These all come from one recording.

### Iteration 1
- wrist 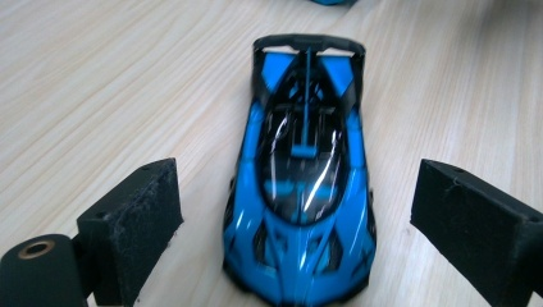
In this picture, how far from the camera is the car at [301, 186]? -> 13.1 cm
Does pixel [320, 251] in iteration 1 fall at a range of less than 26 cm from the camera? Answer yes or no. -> yes
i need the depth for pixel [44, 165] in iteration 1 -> 16.9 cm

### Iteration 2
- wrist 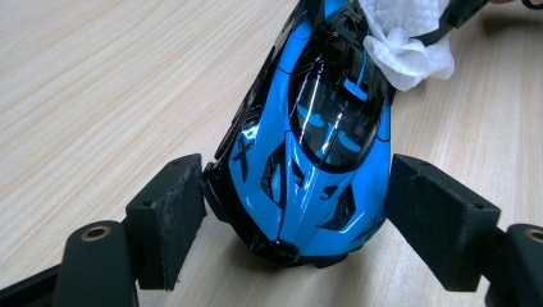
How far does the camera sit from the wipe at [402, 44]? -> 11.7 cm
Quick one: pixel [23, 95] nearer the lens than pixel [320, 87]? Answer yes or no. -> no
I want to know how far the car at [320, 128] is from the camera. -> 9.1 cm
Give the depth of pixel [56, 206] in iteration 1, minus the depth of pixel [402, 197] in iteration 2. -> 6.9 cm

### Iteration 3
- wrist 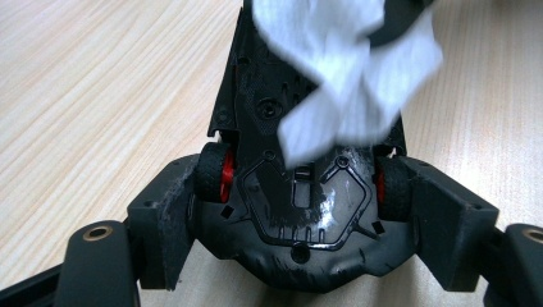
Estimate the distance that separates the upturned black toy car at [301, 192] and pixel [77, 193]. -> 12.1 cm
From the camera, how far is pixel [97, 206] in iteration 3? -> 13.2 cm
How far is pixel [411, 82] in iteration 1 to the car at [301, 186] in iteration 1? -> 12.7 cm
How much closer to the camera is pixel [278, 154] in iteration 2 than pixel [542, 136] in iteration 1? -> 8.5 cm
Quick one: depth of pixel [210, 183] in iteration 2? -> 8.7 cm
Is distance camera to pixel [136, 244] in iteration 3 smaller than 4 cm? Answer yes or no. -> no
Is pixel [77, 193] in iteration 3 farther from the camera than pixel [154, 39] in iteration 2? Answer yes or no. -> no
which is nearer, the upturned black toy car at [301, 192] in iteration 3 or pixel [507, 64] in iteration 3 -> the upturned black toy car at [301, 192] in iteration 3
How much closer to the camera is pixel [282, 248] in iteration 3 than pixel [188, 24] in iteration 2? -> 14.0 cm
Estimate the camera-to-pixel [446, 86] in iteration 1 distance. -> 19.5 cm
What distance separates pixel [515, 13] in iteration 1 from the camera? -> 23.5 cm
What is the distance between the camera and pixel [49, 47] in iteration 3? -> 21.8 cm
